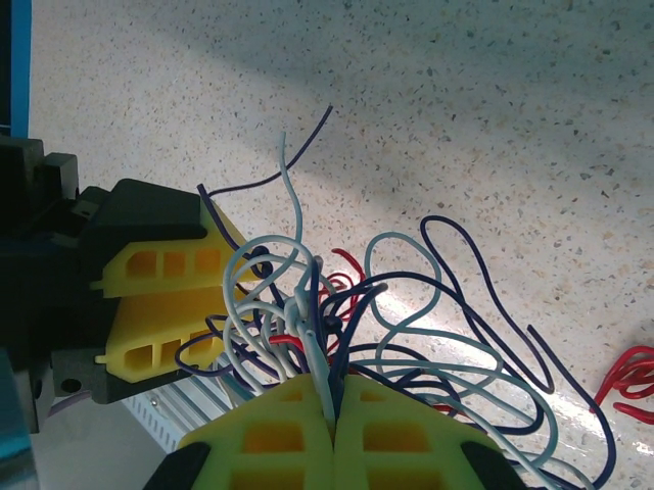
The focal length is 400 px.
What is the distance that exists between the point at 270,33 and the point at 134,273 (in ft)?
0.719

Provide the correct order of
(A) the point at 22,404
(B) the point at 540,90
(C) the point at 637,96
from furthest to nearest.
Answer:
(B) the point at 540,90 > (C) the point at 637,96 > (A) the point at 22,404

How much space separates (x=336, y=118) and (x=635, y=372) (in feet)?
0.694

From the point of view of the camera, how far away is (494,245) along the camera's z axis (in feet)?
0.703

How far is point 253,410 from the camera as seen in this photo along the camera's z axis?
0.073m

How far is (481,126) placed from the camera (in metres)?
0.210

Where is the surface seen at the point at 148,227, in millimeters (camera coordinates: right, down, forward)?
(-57, -7, 127)

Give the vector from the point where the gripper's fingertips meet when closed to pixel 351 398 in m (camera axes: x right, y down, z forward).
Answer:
(0.003, -0.005, -0.014)

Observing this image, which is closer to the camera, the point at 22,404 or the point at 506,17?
the point at 22,404

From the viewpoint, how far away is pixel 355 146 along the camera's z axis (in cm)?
25.4

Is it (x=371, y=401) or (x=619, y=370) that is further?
(x=619, y=370)

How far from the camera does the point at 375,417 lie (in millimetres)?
71

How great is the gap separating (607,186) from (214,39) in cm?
28.8

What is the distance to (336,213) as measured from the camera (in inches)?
10.59

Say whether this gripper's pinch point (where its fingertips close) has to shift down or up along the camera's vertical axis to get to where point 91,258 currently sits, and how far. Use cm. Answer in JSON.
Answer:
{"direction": "up", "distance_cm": 3.2}

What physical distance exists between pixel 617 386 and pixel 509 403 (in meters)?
0.053

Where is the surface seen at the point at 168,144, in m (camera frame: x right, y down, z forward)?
(-0.146, -0.095, 0.362)

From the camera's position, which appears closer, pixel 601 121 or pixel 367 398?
pixel 367 398

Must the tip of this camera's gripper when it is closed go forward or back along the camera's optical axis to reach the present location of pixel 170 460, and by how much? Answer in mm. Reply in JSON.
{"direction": "back", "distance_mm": 34}

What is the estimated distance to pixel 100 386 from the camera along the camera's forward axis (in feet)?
0.460

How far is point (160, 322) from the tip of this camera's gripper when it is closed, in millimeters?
85

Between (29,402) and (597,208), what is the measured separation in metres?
0.240

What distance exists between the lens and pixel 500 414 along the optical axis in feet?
0.735

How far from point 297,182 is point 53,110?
1.272ft

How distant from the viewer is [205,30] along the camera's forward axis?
31.6cm

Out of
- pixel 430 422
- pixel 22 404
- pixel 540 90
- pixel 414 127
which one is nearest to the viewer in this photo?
pixel 430 422

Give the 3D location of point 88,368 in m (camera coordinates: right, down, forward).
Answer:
(-0.083, 0.041, 0.137)
